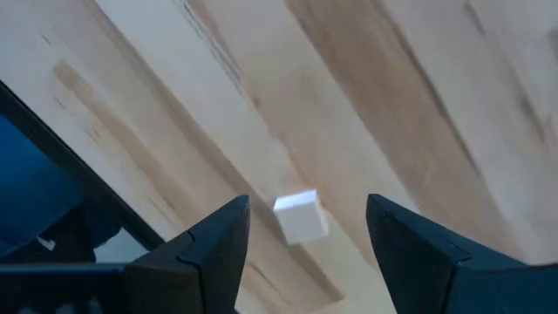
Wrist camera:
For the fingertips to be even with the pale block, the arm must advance 0.085 meters.
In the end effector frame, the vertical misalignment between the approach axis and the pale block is 0.058 meters down.
